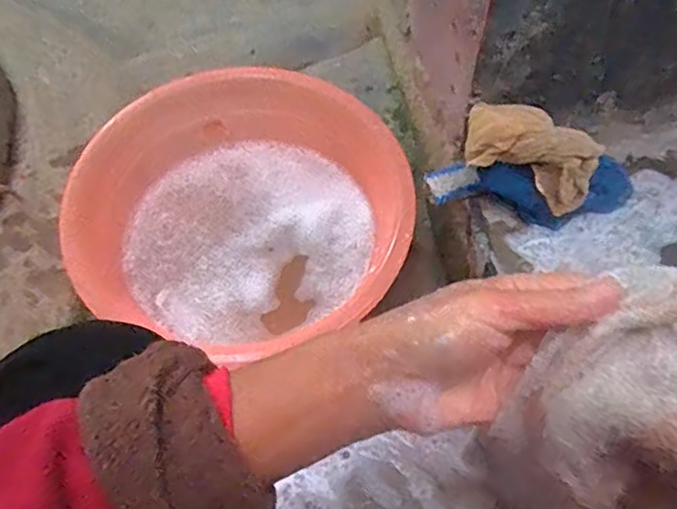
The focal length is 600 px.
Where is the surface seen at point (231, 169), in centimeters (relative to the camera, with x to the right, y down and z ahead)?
(-16.7, -13.2, 93.8)

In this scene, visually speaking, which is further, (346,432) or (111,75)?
(111,75)

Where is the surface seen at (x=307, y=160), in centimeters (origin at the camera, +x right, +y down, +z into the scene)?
(-4.7, -14.4, 92.7)

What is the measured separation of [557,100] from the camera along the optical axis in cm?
74.6

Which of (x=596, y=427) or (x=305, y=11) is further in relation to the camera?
(x=305, y=11)

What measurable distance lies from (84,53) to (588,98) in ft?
2.779

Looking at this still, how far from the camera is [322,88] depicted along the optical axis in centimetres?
86.9

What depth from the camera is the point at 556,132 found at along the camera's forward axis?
0.673 meters

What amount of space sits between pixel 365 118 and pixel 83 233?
0.412m

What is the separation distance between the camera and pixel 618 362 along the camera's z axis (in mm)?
269

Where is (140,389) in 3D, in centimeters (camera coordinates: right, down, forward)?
(-9.3, 6.4, 28.4)

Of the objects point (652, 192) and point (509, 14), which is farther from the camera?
point (652, 192)

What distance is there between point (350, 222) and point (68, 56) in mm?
609

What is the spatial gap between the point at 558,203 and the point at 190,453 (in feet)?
1.880

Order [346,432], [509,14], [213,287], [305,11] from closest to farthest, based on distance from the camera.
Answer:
[346,432], [509,14], [213,287], [305,11]

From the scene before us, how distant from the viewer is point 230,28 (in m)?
1.128

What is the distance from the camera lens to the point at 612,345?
0.274m

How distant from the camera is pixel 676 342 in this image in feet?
0.863

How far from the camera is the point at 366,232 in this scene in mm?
860

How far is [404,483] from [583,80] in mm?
533

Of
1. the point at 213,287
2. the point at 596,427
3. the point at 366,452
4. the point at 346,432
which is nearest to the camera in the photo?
the point at 596,427

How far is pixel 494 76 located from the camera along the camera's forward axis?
27.42 inches

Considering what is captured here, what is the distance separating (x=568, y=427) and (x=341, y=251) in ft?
1.956
